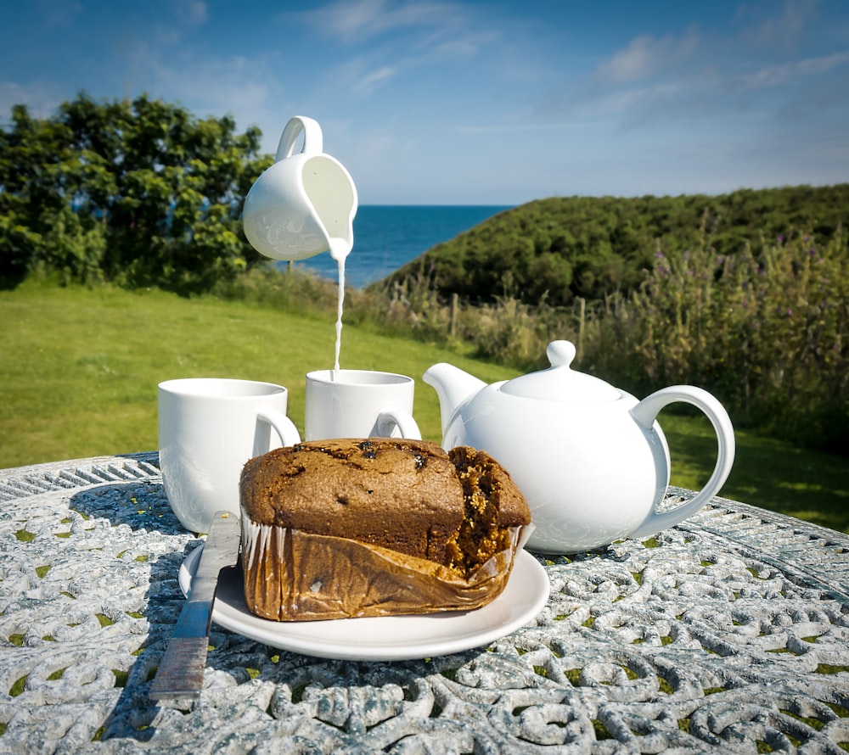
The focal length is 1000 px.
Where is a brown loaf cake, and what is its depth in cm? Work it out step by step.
Position in the image: (374, 529)
Endpoints: (242, 534), (530, 519)
Apparent span = sqrt((530 - 242)^2 + (534 - 519)^2) = 288 px
Physical span: about 15.1 cm
Depth = focal length * physical span / apparent span = 1000 * 15.1 / 288 = 52.4 cm
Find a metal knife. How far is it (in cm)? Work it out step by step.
Position in the image: (198, 615)
Endpoints: (171, 696), (230, 511)
Apparent span = sqrt((230 - 171)^2 + (696 - 511)^2) = 194 px
Physical span: about 8.9 cm
Depth = focal length * physical span / apparent span = 1000 * 8.9 / 194 = 45.9 cm
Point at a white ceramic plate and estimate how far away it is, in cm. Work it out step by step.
Position in the image: (383, 627)
Endpoints: (184, 594), (538, 612)
Apparent span = sqrt((538 - 184)^2 + (612 - 594)^2) = 354 px
Physical span: about 17.4 cm
Depth = focal length * physical span / apparent span = 1000 * 17.4 / 354 = 49.2 cm
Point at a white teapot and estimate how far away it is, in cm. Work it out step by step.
Position in the image: (579, 448)
Endpoints: (424, 379), (711, 496)
Apparent span = sqrt((711 - 424)^2 + (496 - 379)^2) = 310 px
Physical span: about 19.7 cm
Depth = focal length * physical span / apparent span = 1000 * 19.7 / 310 = 63.5 cm
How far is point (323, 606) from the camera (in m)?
0.507
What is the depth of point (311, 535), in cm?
51.5
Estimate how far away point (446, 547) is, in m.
0.544
